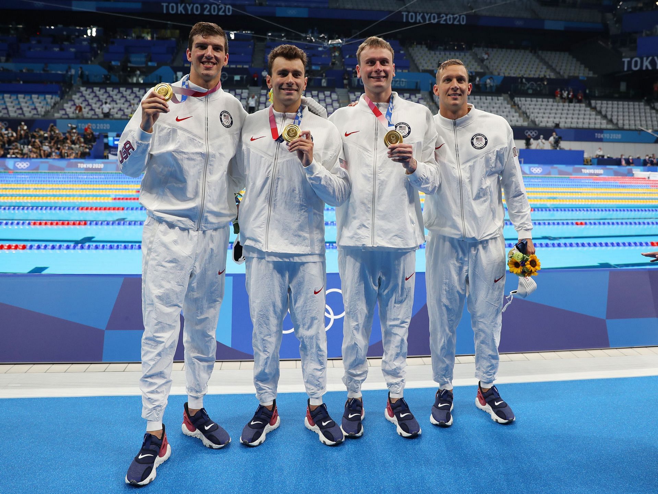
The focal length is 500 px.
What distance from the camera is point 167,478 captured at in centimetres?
233

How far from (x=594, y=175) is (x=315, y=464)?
15369 mm

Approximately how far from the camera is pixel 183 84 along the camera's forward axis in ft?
8.26

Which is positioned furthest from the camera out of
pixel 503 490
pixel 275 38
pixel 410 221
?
pixel 275 38

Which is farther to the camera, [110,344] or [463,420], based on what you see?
[110,344]

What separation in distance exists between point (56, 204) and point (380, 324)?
8.21 metres

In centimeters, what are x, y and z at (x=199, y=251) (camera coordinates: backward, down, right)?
(-250, 2, -65)

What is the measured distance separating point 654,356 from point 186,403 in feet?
11.4

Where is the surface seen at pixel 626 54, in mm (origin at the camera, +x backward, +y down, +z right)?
(-26462, -10250, 15877)

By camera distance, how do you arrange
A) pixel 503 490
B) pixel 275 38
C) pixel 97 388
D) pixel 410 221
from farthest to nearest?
pixel 275 38, pixel 97 388, pixel 410 221, pixel 503 490

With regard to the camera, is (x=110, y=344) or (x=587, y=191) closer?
(x=110, y=344)

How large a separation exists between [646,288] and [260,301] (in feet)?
10.5

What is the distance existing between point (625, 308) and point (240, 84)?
20.1m

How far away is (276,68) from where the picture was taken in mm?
2504

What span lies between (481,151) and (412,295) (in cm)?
91

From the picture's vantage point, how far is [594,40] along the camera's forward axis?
2885 cm

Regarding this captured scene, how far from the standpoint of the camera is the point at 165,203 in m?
2.47

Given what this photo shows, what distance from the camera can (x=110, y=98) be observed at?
21.3m

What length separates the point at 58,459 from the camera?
7.97 ft

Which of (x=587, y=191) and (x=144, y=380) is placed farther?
(x=587, y=191)

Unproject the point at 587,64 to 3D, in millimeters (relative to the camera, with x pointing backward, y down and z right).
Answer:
(-29010, -10636, 15081)

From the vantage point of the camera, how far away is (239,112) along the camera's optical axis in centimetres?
267

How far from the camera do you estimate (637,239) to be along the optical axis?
25.5 feet
